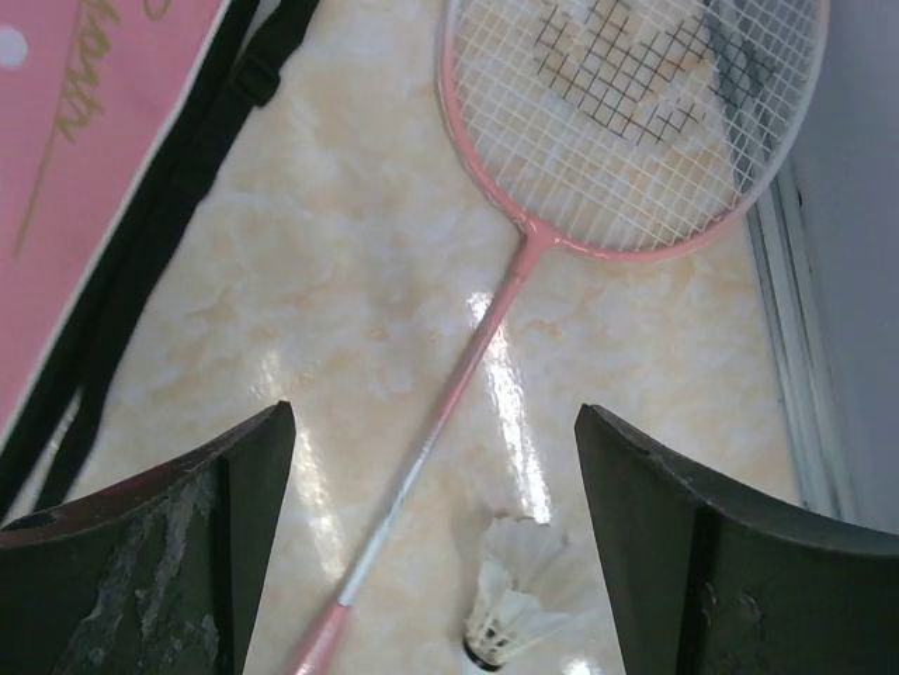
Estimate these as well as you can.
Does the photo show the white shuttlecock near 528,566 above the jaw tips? No.
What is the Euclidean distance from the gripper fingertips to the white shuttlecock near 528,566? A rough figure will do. Around 20 centimetres to the white shuttlecock near 528,566.
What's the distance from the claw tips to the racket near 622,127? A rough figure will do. 22 centimetres away.
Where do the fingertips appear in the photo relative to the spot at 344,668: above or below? In the photo, the fingertips are above the spot at 344,668.
